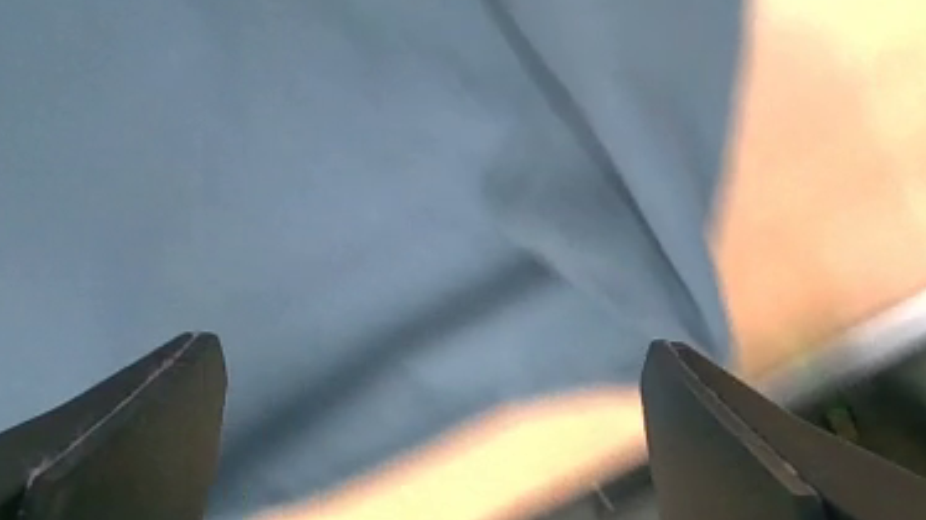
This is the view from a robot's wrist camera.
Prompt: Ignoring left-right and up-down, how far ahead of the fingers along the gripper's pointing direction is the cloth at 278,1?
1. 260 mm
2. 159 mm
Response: 2

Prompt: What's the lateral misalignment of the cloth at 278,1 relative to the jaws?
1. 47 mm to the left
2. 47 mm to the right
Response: 1

